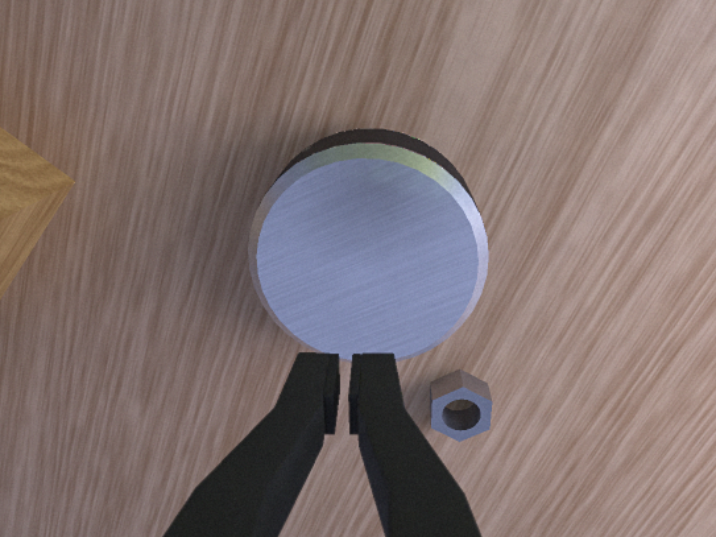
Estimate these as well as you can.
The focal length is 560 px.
Give the depth of the can at x=368, y=246 relative to the camera. Roughly is fine. 19 centimetres
Where along the depth axis is the nut at x=460, y=418, counting from the camera? Roughly is fine. 25 centimetres
What depth would a depth sensor at the camera report for the spot at x=588, y=252? Roughly is fine. 22 centimetres
